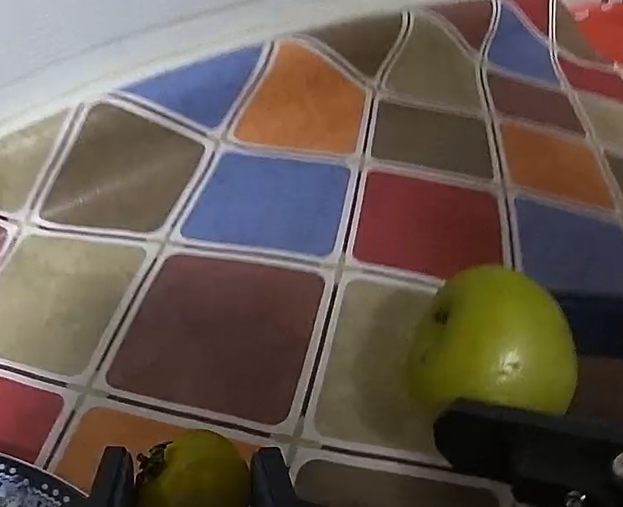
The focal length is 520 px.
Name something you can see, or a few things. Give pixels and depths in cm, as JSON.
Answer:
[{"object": "small green persimmon-like fruit", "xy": [194, 487], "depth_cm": 10.6}]

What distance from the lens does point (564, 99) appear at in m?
0.347

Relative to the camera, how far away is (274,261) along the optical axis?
0.214 metres

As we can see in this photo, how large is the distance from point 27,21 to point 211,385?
192mm

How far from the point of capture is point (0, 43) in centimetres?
20.0

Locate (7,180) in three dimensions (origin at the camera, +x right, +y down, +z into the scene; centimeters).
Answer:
(-14.1, -3.9, 21.1)

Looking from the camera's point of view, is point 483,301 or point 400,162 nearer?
point 483,301

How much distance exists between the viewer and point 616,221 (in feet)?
0.821

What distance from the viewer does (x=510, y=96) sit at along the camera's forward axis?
13.25 inches

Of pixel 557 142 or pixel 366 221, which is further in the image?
pixel 557 142

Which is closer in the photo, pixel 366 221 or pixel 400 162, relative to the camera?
pixel 366 221

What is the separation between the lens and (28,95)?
0.222 meters

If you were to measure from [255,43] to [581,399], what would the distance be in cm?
23.5

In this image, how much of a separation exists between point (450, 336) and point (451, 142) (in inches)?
7.34

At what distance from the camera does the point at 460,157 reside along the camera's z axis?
27.7 cm

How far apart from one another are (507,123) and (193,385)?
0.837 feet

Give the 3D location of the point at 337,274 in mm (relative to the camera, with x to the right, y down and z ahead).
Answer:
(11, 8, 210)

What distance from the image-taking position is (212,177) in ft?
0.834
